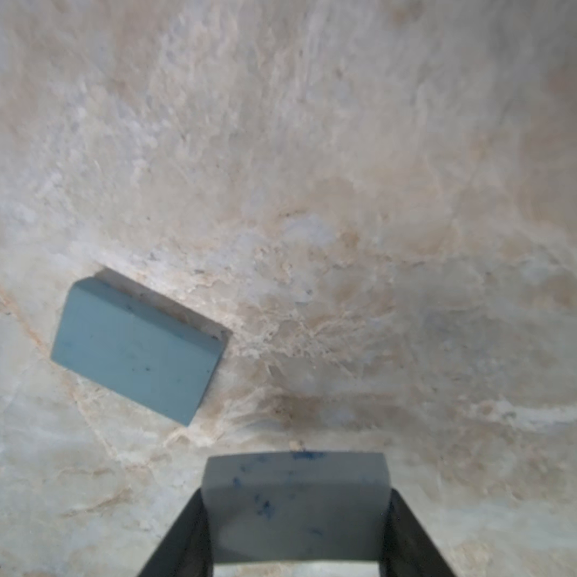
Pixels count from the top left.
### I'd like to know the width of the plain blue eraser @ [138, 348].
26 millimetres

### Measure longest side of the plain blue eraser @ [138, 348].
43 millimetres

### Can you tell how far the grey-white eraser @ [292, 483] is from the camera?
81 millimetres

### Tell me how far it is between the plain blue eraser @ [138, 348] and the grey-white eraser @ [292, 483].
54 millimetres

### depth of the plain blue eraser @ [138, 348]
101 millimetres

